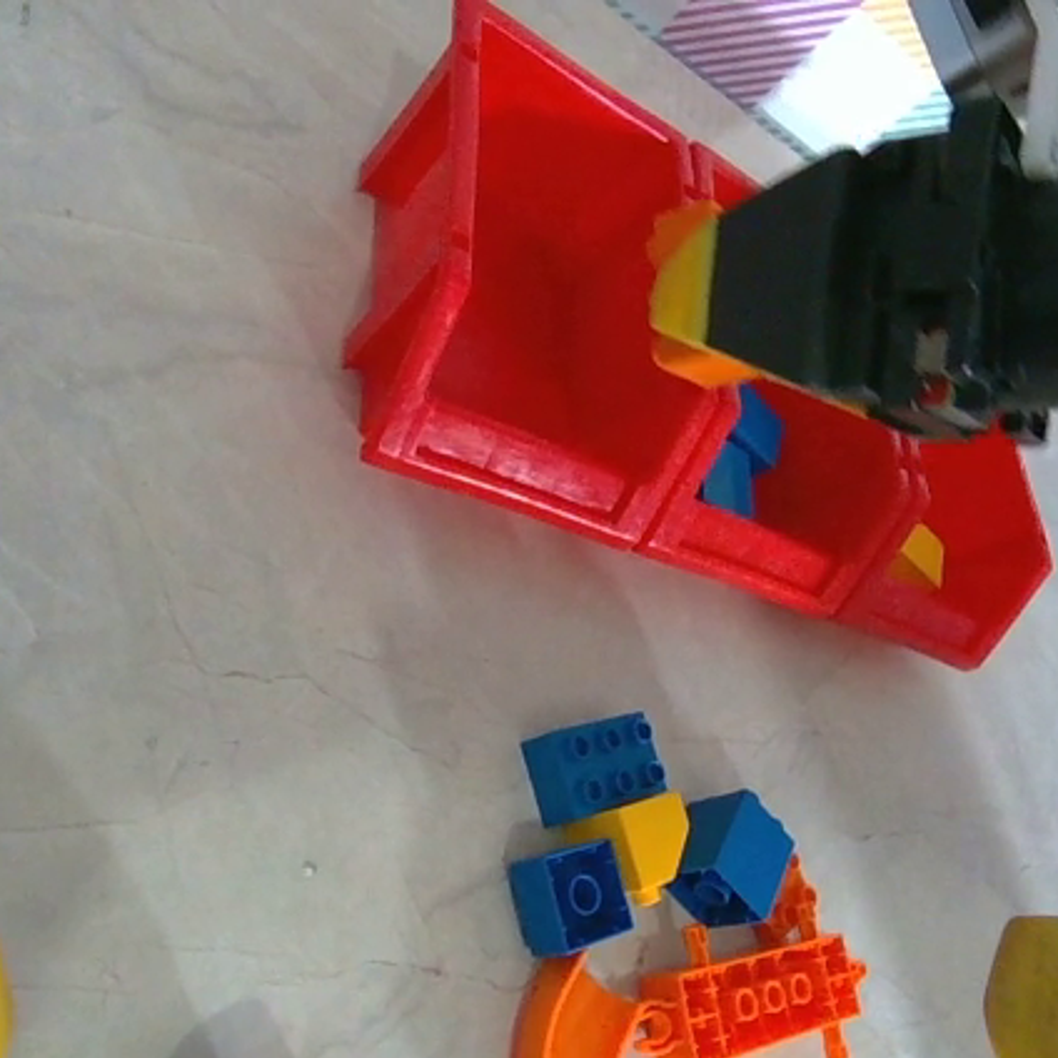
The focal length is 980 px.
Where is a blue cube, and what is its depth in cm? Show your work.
Position in the image: (597, 767)
Edge pixels: (580, 727), (608, 810)
Apparent size = √((608 - 580)² + (810 - 727)²) = 88 px
Real size ≈ 3.1 cm
Depth = focal length · real size / apparent size = 980 · 3.1 / 88 = 34.5 cm
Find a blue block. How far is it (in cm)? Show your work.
Position in the image: (570, 899)
Edge pixels: (517, 915), (622, 886)
Apparent size = √((622 - 517)² + (915 - 886)²) = 109 px
Real size ≈ 3.7 cm
Depth = focal length · real size / apparent size = 980 · 3.7 / 109 = 33.3 cm
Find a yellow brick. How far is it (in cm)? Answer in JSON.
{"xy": [647, 829], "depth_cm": 34.0}
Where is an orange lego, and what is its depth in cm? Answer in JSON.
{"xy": [709, 1016], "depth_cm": 34.0}
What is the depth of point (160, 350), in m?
0.327
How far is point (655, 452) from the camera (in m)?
0.375
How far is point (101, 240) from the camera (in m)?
0.327
